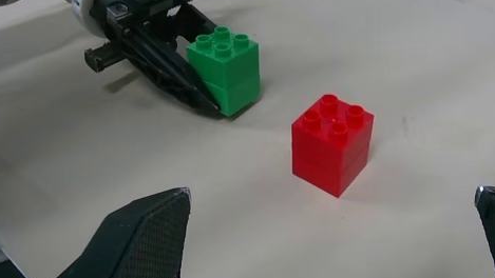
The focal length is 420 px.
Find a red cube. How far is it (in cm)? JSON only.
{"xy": [330, 143], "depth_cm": 19.8}
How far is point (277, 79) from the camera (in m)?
0.286
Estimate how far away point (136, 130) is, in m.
0.252
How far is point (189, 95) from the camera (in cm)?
25.2
